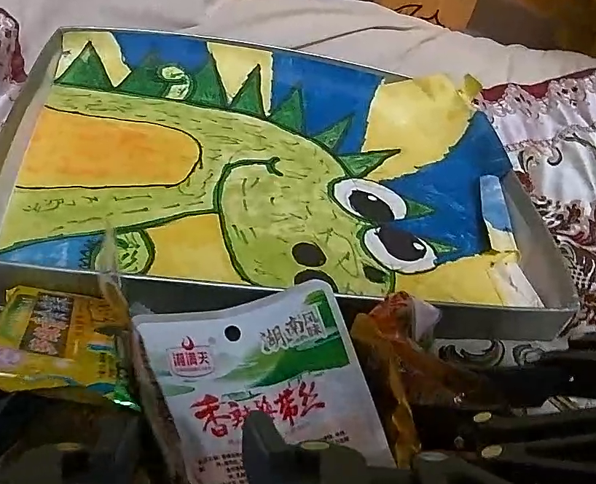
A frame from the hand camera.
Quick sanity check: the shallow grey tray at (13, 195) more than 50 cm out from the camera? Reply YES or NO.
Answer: NO
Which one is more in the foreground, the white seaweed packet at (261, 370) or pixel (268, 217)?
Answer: the white seaweed packet at (261, 370)
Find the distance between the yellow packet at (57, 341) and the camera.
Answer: around 18.5 cm
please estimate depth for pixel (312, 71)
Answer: around 44.4 cm
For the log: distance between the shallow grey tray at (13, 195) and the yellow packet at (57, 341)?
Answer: around 14.4 cm
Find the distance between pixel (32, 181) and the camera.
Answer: around 29.9 cm
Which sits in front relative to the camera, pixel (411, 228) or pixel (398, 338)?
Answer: pixel (398, 338)
